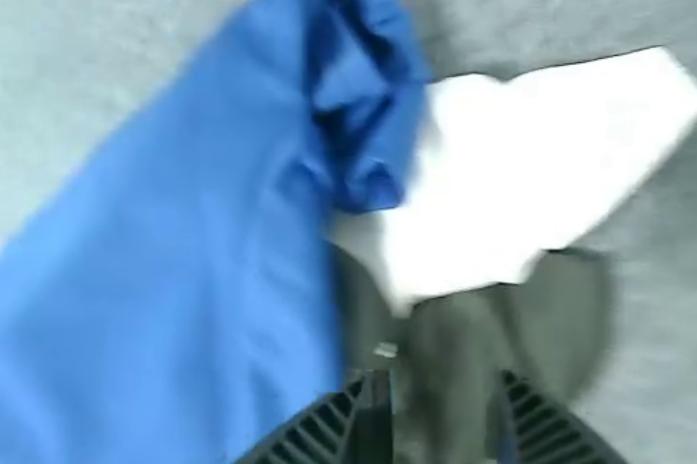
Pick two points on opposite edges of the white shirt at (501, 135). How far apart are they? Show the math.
Actual size ≈ 8.0 cm
Endpoints: (456, 76), (580, 237)
Size in pixels = √((580 - 456)² + (237 - 76)²) = 203 px
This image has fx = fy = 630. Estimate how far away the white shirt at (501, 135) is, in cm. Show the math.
Distance = focal length × actual size / size in pixels = 630 × 8.0 / 203 = 24.8 cm
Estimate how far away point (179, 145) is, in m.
0.22
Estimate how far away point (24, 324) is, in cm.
21.9
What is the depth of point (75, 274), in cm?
21.7
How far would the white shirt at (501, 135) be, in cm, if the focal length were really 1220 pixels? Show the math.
Distance = focal length × actual size / size in pixels = 1220 × 8.0 / 203 = 48.1 cm
